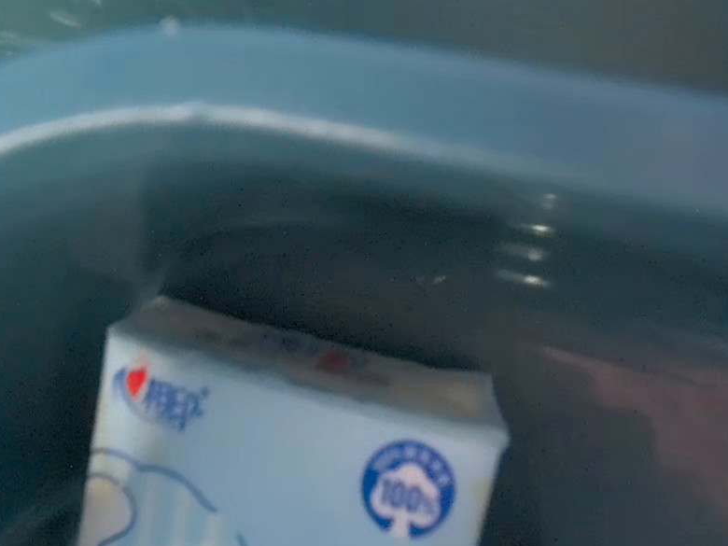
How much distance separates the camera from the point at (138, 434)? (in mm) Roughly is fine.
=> About 74 mm.
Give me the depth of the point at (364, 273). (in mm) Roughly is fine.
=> About 100 mm.
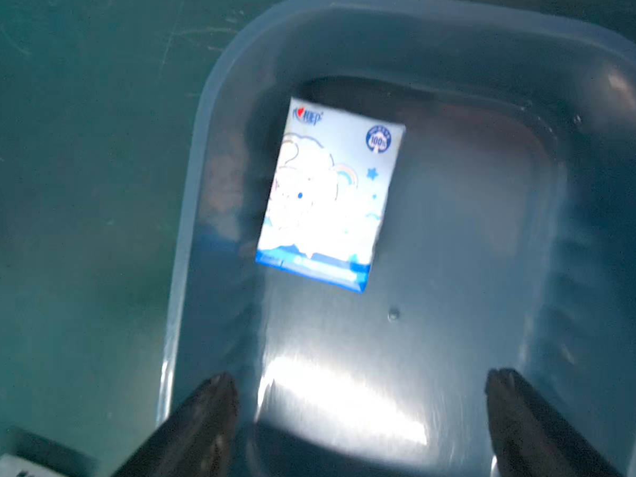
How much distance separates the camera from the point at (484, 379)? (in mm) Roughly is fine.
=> About 184 mm.
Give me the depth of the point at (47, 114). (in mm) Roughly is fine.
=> About 211 mm.
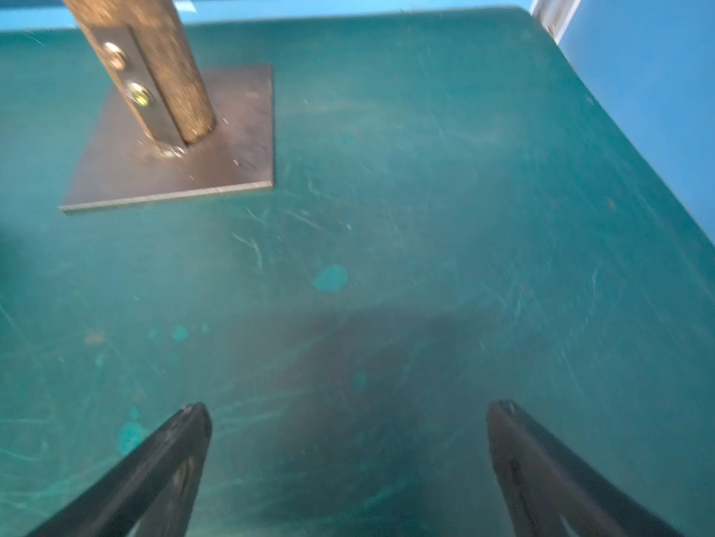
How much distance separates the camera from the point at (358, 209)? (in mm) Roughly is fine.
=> About 209 mm.
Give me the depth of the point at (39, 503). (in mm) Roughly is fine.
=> About 126 mm.
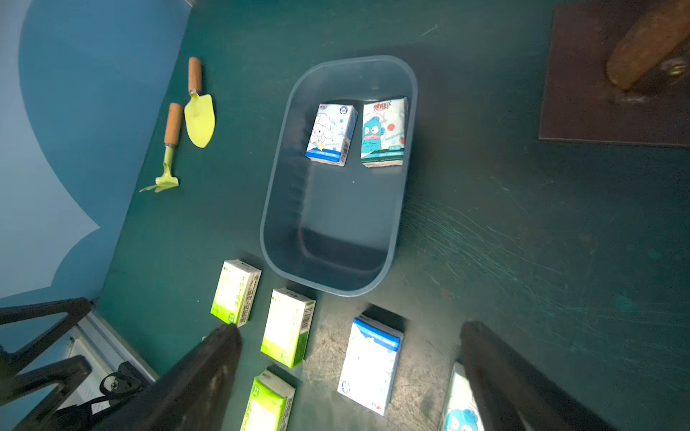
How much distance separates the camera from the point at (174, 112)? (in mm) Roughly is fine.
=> About 495 mm.
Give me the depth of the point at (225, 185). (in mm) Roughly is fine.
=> About 426 mm.
